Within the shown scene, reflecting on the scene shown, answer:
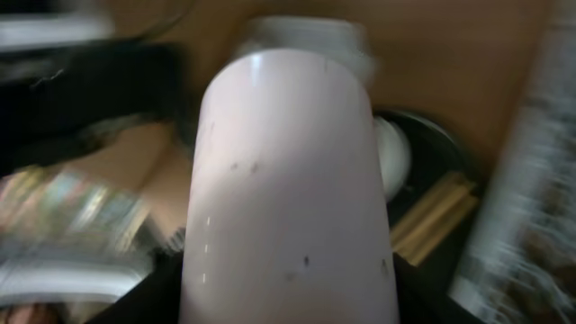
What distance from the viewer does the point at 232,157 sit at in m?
0.08

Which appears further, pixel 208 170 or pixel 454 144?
pixel 454 144

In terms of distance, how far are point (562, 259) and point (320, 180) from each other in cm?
38.6

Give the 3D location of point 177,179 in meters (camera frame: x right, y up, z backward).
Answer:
(-0.319, -0.053, -0.865)

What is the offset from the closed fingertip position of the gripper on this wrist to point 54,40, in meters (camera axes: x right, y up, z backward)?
(-0.130, 0.103, -0.068)

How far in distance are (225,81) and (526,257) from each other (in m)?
0.40

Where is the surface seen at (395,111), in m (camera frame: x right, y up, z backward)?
(0.185, 0.085, -0.491)

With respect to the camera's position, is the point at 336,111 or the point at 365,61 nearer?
the point at 336,111

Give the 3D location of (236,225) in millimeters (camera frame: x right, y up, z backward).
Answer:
(-12, -15, -69)

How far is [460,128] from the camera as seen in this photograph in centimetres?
43.9

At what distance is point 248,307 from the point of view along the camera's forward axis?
0.199 ft

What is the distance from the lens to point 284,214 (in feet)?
0.23

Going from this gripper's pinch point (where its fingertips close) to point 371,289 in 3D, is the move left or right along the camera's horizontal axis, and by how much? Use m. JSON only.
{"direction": "right", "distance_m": 0.021}

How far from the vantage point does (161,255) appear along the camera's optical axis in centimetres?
51.8

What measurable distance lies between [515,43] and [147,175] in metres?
1.01

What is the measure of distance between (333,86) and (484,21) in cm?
55.2

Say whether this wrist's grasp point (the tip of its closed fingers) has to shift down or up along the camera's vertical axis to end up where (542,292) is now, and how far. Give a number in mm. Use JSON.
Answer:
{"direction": "down", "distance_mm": 105}

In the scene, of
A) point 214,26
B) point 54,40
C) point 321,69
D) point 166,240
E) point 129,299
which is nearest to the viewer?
point 129,299

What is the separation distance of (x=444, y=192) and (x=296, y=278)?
41.4 cm

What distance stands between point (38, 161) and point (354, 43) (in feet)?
1.67

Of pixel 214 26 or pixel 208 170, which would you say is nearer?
pixel 208 170

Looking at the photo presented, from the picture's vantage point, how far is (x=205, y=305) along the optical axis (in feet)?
0.21

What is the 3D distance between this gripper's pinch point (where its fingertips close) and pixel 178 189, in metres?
0.81

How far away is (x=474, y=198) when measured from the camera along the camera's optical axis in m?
0.39

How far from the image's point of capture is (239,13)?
98.1 cm

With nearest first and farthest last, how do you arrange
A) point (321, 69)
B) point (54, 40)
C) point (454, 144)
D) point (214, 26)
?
point (321, 69), point (54, 40), point (454, 144), point (214, 26)

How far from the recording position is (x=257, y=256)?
6.5cm
